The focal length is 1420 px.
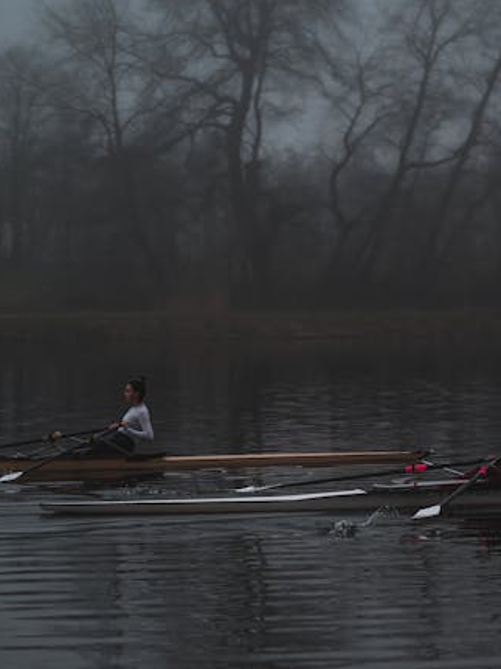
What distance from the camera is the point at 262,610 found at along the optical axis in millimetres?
10095

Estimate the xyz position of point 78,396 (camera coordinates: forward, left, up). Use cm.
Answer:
(3116, 377, -136)

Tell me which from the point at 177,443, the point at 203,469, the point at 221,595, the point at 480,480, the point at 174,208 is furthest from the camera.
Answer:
the point at 174,208

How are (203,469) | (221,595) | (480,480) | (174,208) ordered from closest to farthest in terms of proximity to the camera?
1. (221,595)
2. (480,480)
3. (203,469)
4. (174,208)

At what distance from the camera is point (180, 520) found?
13.9m

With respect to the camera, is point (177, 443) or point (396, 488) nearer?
point (396, 488)

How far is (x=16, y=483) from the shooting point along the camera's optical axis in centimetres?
1621

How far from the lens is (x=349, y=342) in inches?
2009

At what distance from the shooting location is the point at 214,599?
10434 mm

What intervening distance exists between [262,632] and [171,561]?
8.80 ft

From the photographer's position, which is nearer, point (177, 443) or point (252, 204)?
point (177, 443)

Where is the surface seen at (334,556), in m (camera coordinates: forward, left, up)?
(12.13, -0.72, -1.90)

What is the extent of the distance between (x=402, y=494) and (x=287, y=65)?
128 feet

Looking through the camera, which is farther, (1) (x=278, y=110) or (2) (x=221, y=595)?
(1) (x=278, y=110)

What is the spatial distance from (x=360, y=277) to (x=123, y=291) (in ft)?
29.3

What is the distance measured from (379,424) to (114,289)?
29953mm

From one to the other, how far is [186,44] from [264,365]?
14971 millimetres

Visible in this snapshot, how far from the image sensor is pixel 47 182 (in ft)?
172

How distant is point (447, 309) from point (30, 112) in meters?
23.5

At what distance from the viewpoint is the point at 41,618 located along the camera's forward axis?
9914 millimetres

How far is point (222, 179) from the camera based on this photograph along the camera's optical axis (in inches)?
2016

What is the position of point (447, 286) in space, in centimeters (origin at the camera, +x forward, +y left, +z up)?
(5397, -750, 183)

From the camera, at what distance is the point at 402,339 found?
51.9m
